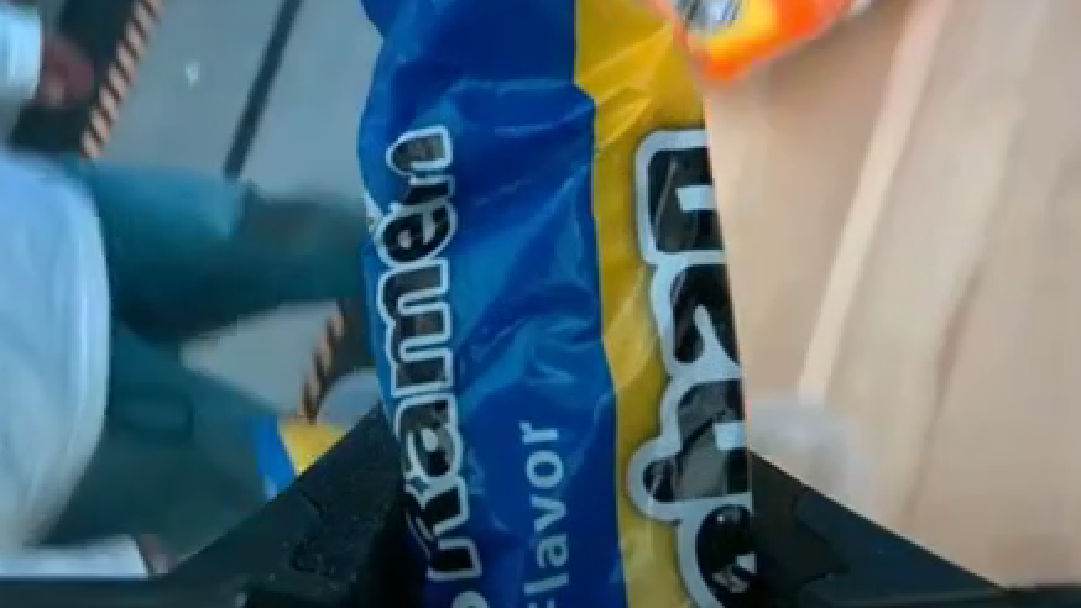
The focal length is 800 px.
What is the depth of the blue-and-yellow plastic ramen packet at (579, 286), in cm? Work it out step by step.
Actual span ~ 3.3 cm
Opposite edges: (367, 316), (724, 267)
Apparent span = sqrt((724 - 367)**2 + (316 - 267)**2) = 360 px
Distance from the camera = focal length * actual span / apparent span = 800 * 3.3 / 360 = 7.3 cm
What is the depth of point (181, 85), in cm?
205.4
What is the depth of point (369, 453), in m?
0.082
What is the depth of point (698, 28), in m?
0.338
